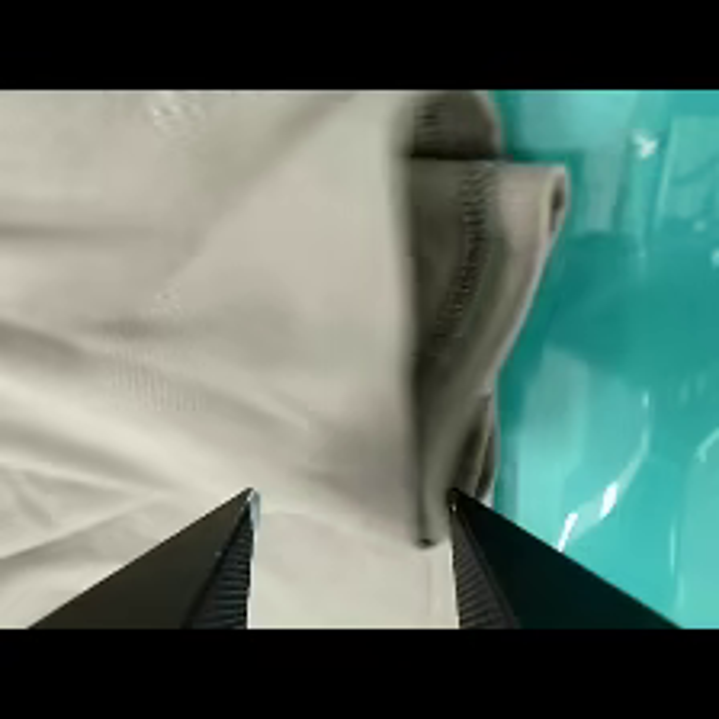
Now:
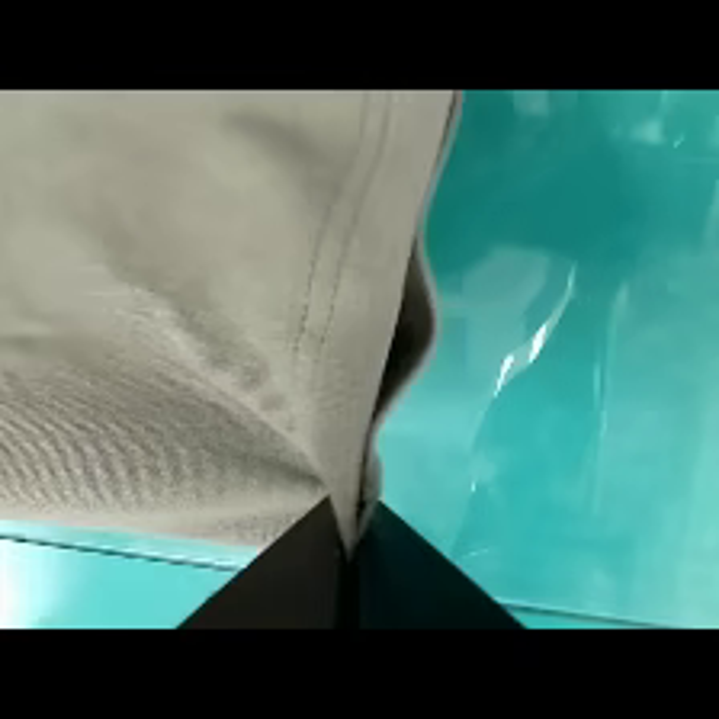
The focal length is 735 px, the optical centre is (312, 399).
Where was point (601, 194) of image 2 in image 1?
out of view
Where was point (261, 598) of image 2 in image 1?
on the gripper
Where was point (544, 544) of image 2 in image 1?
out of view
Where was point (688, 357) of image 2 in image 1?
out of view
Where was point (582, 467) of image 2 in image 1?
out of view
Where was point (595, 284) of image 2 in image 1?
out of view
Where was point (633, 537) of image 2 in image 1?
out of view
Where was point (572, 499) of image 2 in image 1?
out of view
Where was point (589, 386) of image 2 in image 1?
out of view
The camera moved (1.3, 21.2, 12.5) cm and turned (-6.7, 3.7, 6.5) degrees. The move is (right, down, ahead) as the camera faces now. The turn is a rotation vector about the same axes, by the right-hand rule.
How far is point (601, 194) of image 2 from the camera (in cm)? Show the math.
In image 1: out of view, so can't triangulate
Depth ≈ 20.8 cm
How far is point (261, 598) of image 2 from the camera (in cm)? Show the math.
In image 1: it moves with the camera, so can't triangulate
Depth ≈ 11.1 cm
